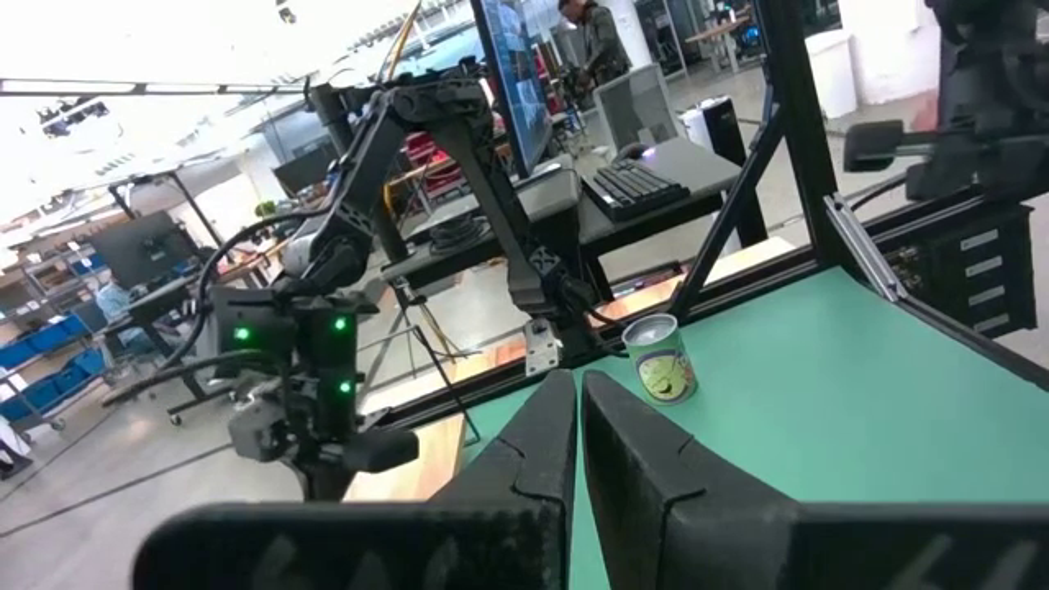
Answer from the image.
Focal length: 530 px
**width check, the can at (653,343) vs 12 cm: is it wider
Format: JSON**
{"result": false}

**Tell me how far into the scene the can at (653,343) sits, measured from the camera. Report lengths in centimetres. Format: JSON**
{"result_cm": 57.2}

